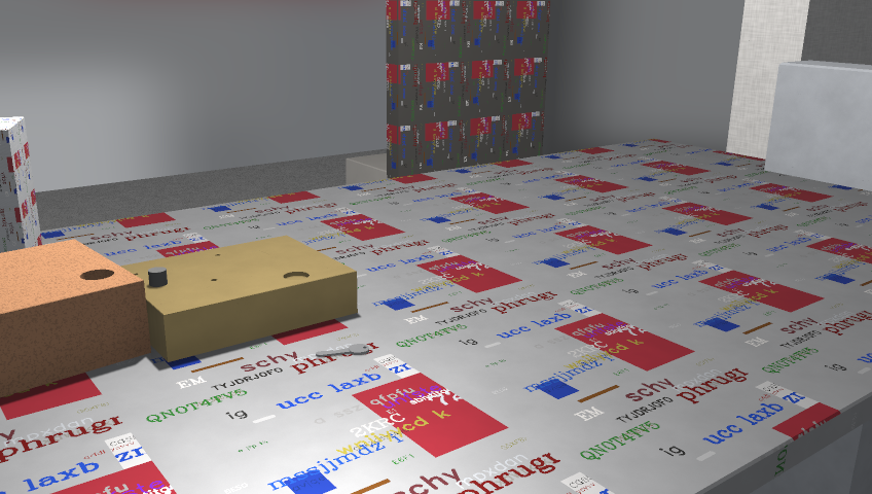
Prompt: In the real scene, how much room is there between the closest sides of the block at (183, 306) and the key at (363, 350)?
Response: 65 millimetres.

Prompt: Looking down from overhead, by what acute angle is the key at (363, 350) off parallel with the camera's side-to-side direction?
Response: 17°.

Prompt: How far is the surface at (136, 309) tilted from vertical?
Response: 0°.

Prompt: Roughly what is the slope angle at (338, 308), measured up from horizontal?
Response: 90°.

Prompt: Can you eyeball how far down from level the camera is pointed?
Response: 18°.

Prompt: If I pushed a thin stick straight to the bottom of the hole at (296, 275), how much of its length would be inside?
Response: 5 millimetres.

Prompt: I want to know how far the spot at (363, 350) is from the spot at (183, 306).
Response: 175 millimetres.

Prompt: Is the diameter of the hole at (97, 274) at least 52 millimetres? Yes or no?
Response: No.

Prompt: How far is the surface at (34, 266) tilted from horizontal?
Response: 0°.

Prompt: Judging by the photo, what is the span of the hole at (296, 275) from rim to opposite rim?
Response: 27 millimetres.

